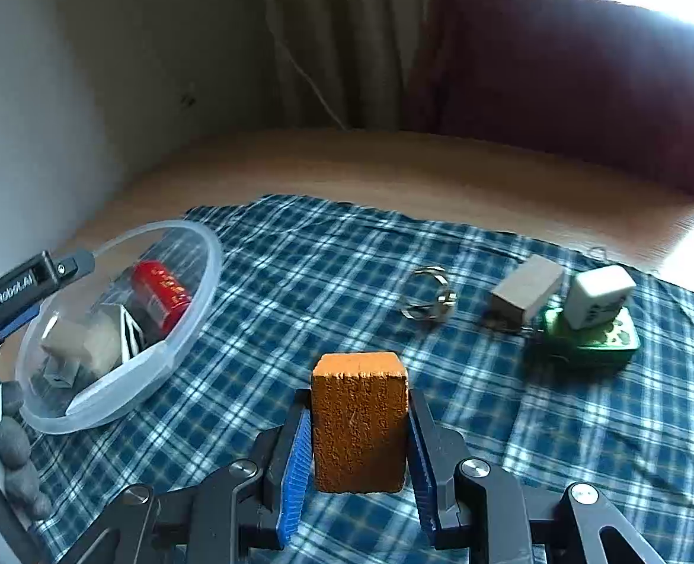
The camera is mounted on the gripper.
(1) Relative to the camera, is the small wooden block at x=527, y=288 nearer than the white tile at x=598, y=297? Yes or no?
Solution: No.
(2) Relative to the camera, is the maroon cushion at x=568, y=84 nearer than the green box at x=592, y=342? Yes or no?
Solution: No.
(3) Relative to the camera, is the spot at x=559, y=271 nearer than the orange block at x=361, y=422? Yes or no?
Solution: No.
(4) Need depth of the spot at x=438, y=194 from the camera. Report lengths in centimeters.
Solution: Roughly 33.8cm from the viewpoint.
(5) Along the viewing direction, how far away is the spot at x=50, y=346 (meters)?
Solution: Its depth is about 0.210m.
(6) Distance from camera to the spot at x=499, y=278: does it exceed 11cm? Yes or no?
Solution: Yes.
